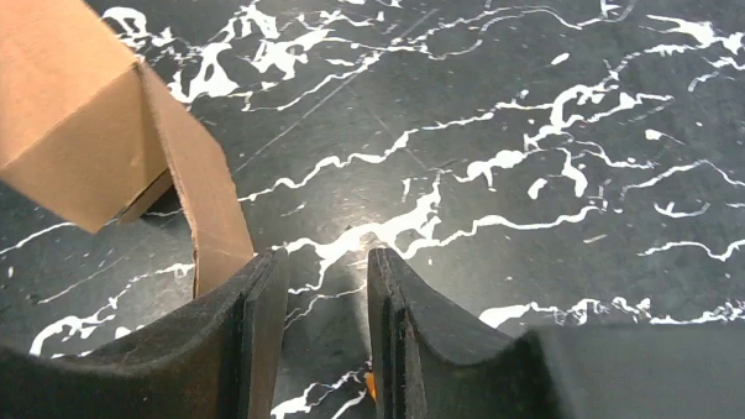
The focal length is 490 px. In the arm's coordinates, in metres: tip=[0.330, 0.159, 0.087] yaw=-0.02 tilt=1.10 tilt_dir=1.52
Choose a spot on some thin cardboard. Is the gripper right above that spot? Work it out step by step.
Thin cardboard: pixel (59, 113)
Going straight down, the gripper lands at: (320, 277)
Gap right in the image ≈ -0.073 m
Gap up in the image ≈ 0.037 m
Image right, in the arm's axes = (cos(yaw), sin(yaw)) = (cos(-0.02), sin(-0.02)) = (1.000, -0.020)
Image up, in the arm's axes = (-sin(yaw), cos(yaw)) = (0.020, 1.000)
Move = gap right · image right + gap up · image up = -0.073 · (1.000, -0.020) + 0.037 · (0.020, 1.000) = (-0.072, 0.038) m
Goal = tip + move = (0.330, 0.159) + (-0.072, 0.038) = (0.258, 0.197) m
Length of the move = √((-0.072)² + 0.038²) = 0.081 m
Lined up (within 0.02 m)? 0.081 ≥ 0.02, so no
